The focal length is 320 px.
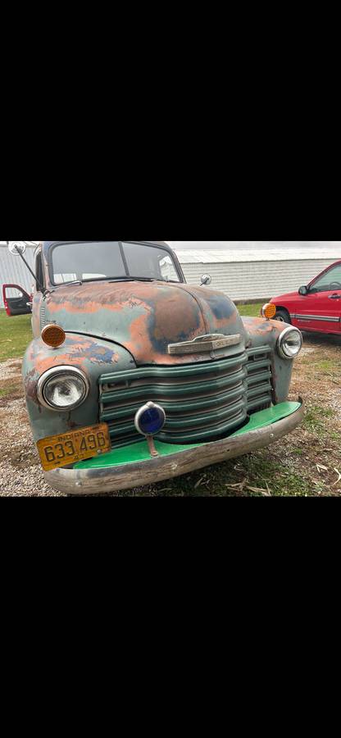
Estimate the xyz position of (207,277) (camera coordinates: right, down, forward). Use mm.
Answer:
(530, -1299, 4508)

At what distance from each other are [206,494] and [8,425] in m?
2.92

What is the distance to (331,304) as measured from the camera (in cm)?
663

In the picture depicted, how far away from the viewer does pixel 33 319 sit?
430 centimetres

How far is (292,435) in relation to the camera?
12.4 ft

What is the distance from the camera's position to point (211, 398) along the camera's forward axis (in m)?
2.37

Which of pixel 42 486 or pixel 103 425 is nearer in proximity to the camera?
pixel 103 425

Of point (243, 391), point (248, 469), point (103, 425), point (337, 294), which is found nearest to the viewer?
point (103, 425)

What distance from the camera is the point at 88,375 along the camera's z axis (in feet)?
6.87

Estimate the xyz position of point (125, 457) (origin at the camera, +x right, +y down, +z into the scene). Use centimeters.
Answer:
(-30, 58, 208)

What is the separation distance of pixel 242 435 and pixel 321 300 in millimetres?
5669

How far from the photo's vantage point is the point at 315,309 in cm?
703

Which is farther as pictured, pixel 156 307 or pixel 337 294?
pixel 337 294

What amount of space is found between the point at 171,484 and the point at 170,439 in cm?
87

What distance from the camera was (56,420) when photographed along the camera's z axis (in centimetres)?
205

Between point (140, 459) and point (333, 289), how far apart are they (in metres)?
6.36

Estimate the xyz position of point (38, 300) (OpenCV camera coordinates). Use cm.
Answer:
(-154, -80, 372)

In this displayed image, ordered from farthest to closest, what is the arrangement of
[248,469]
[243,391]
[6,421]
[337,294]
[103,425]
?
[337,294], [6,421], [248,469], [243,391], [103,425]

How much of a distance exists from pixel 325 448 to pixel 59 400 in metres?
2.91

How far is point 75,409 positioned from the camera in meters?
2.10

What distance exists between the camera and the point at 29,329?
11.8m

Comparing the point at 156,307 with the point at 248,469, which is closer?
the point at 156,307

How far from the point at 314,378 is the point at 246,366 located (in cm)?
322
